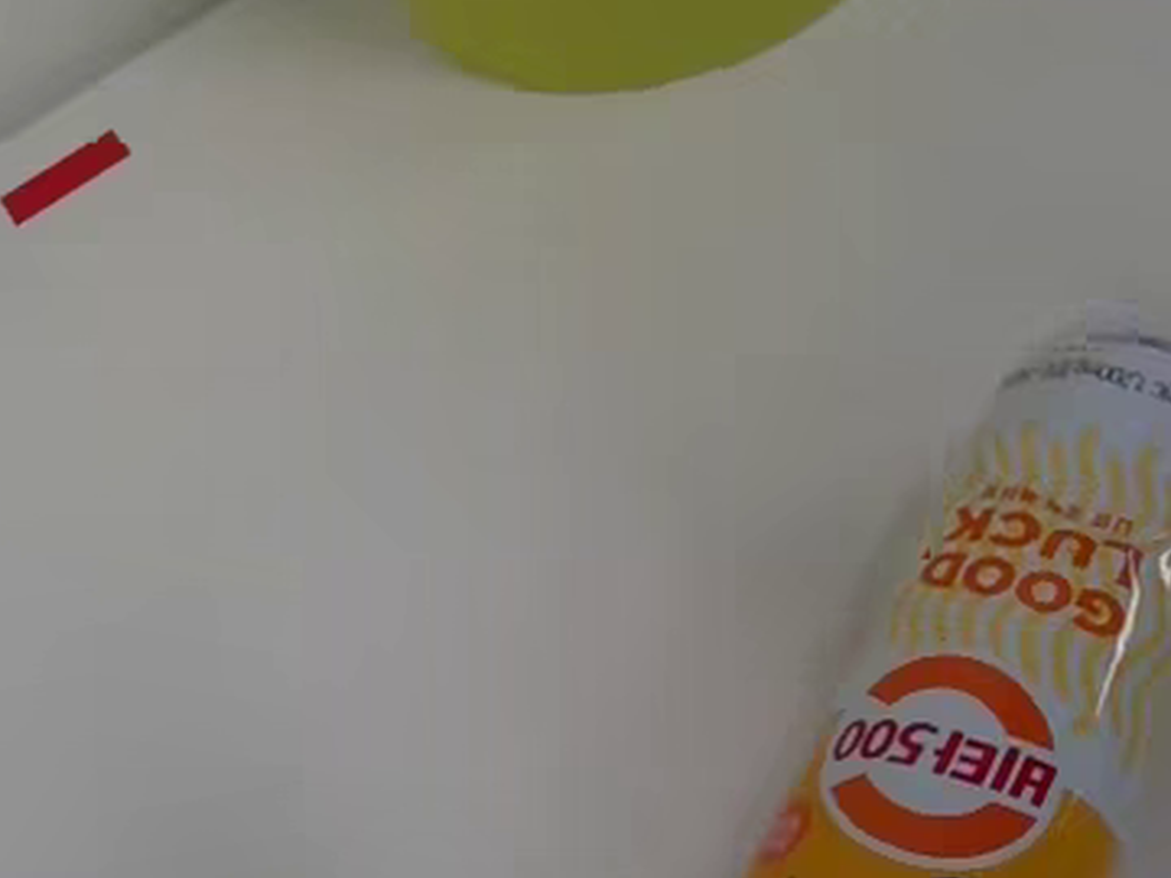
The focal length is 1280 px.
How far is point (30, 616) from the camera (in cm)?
33.5
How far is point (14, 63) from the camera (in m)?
0.434
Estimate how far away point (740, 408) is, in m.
0.305
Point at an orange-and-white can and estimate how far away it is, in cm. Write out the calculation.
Position in the image: (1003, 739)
Opposite edges: (870, 633), (1135, 764)
Apparent size = √((1135 - 870)² + (764 - 633)²) = 296 px
Actual size ≈ 4.7 cm
Depth = focal length · actual size / apparent size = 1280 · 4.7 / 296 = 20.3 cm
